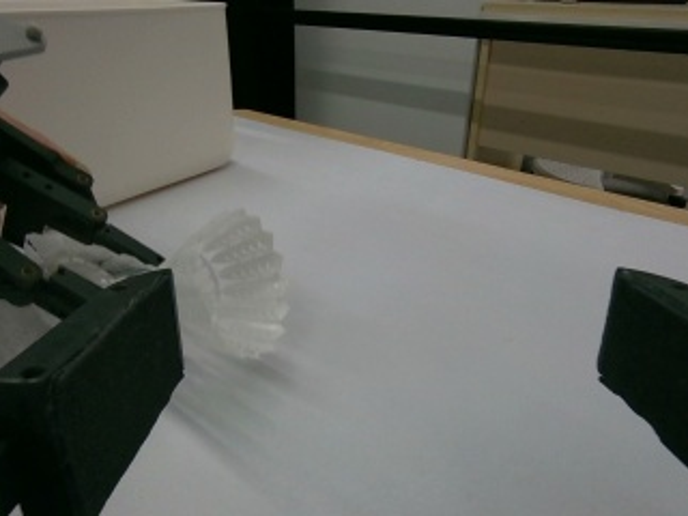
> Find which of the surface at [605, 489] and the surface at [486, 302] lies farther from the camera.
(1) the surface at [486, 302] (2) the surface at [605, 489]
1
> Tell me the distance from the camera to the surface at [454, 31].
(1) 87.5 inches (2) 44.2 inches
2
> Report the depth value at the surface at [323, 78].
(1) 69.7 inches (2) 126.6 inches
1
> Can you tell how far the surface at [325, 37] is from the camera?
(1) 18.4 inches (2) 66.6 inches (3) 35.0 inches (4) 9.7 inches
2
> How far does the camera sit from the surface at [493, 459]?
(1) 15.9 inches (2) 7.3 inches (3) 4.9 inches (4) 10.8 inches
2
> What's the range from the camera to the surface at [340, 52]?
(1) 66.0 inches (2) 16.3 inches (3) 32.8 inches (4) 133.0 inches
1
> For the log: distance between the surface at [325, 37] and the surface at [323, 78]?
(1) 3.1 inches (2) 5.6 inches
2
